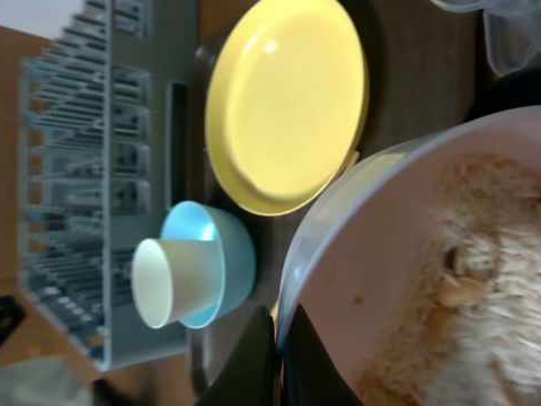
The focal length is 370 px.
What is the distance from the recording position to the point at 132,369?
565mm

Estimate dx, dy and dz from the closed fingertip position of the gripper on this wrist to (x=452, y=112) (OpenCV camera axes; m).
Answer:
(0.109, -0.089, 0.123)

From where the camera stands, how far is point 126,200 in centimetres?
38.7

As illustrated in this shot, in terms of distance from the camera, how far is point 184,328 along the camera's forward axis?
0.423m

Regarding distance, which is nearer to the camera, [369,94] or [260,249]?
[369,94]

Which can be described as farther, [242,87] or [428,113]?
[242,87]

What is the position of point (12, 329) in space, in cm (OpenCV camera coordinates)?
(-25.9, 12.8, 36.6)

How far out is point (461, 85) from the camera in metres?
0.214

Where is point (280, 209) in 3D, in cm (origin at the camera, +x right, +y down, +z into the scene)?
(0.8, 0.5, 30.7)

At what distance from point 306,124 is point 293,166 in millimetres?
36

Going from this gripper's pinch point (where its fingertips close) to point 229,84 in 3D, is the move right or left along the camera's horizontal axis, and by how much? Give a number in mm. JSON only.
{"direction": "left", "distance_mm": 41}

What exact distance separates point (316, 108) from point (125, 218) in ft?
0.756

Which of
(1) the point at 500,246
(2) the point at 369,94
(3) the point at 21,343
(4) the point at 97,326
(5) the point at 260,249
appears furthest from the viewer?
(3) the point at 21,343

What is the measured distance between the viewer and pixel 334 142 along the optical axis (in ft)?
0.905

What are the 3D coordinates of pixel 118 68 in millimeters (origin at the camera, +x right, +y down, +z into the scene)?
(-156, -139, 375)

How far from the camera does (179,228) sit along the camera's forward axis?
1.274 ft

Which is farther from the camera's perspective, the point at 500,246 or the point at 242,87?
the point at 242,87

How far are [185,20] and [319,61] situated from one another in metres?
0.216

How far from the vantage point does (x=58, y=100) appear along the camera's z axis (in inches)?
26.40

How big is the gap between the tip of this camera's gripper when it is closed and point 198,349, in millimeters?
359

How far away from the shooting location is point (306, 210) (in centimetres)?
30.2

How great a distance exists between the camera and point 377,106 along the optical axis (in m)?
0.255

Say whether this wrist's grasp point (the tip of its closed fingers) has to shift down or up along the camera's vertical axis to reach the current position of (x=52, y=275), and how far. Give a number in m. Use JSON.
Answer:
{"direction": "down", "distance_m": 0.102}

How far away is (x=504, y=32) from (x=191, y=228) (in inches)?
12.30

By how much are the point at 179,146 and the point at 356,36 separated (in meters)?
0.243

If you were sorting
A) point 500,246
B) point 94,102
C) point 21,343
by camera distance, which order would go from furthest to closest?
point 21,343
point 94,102
point 500,246

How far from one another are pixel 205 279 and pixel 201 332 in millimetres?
133
